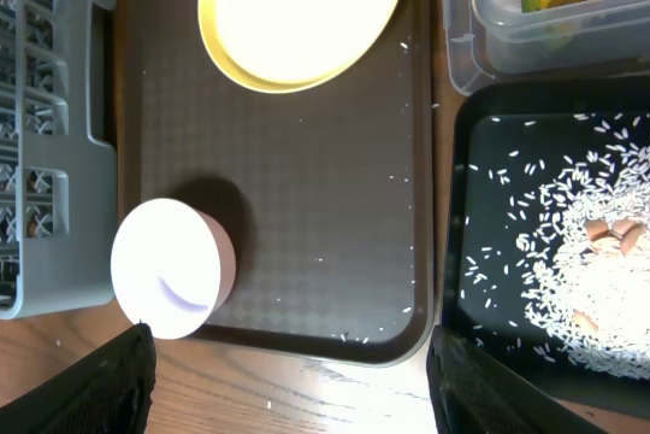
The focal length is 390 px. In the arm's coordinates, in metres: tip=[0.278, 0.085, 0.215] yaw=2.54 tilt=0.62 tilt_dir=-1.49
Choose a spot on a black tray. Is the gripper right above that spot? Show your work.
Black tray: pixel (302, 164)
Where the gripper would land: (406, 272)
Gap right in the picture ≈ -0.085 m
Gap up in the picture ≈ 0.087 m
Picture right, in the arm's axes = (cos(yaw), sin(yaw)) = (cos(2.54), sin(2.54)) = (-0.824, 0.566)
Picture up, in the arm's axes = (-sin(yaw), cos(yaw)) = (-0.566, -0.824)
Move = gap right × picture right + gap up × picture up = -0.085 × (-0.824, 0.566) + 0.087 × (-0.566, -0.824) = (0.021, -0.120) m
Target = tip + move = (0.278, 0.085) + (0.021, -0.120) = (0.299, -0.035) m
Length of the move = √(0.021² + (-0.120)²) = 0.122 m
Lined up (within 0.02 m)? 0.122 ≥ 0.02, so no
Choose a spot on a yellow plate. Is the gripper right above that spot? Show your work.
Yellow plate: pixel (283, 44)
Where the gripper would land: (406, 272)
Gap right in the picture ≈ -0.102 m
Gap up in the picture ≈ 0.194 m
Picture right, in the arm's axes = (cos(yaw), sin(yaw)) = (cos(2.54), sin(2.54)) = (-0.824, 0.566)
Picture up, in the arm's axes = (-sin(yaw), cos(yaw)) = (-0.566, -0.824)
Move = gap right × picture right + gap up × picture up = -0.102 × (-0.824, 0.566) + 0.194 × (-0.566, -0.824) = (-0.026, -0.218) m
Target = tip + move = (0.278, 0.085) + (-0.026, -0.218) = (0.252, -0.133) m
Length of the move = √((-0.026)² + (-0.218)²) = 0.220 m
Lined up (within 0.02 m)? 0.220 ≥ 0.02, so no
